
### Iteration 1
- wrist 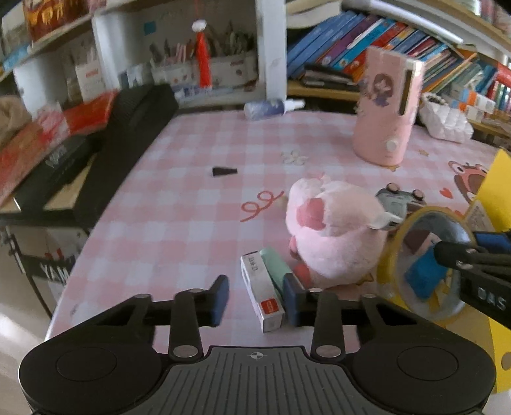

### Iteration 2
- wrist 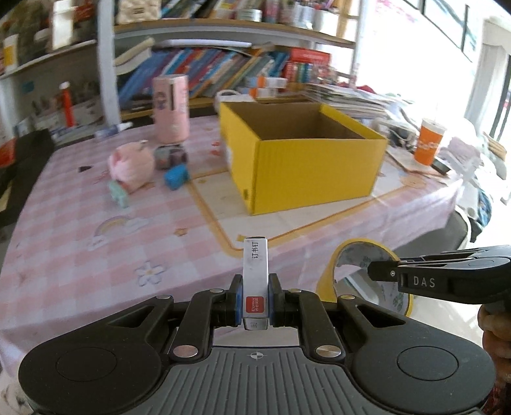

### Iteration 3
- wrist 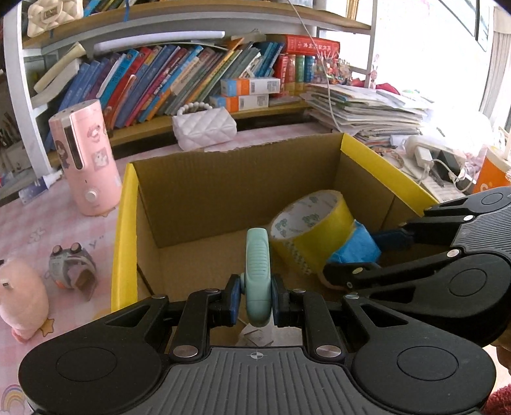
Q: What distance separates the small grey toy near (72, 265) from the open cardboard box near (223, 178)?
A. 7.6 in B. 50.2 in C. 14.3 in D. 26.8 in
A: A.
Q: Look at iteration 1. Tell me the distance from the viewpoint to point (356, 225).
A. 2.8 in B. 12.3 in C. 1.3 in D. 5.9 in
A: D.
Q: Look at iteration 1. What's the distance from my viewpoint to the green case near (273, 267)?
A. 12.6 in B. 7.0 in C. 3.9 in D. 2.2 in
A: B.
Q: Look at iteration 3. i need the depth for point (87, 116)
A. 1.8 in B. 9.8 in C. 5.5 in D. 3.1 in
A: B.
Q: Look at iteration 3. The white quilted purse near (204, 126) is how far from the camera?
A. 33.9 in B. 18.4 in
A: B.
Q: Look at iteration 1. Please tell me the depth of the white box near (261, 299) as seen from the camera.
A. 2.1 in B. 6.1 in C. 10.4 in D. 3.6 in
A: B.
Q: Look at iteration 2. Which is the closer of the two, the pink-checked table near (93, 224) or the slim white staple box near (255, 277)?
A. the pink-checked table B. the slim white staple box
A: B.
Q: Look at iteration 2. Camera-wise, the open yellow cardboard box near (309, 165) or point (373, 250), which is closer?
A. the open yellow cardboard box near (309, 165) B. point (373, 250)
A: B.
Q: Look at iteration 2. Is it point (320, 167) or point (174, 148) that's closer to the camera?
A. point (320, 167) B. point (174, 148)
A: A.
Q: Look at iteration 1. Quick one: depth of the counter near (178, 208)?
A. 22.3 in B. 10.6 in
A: B.
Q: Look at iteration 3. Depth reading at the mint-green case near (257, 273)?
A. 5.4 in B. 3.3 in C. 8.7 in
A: A.
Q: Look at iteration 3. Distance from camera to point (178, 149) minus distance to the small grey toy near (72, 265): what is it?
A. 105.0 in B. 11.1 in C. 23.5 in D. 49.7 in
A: B.
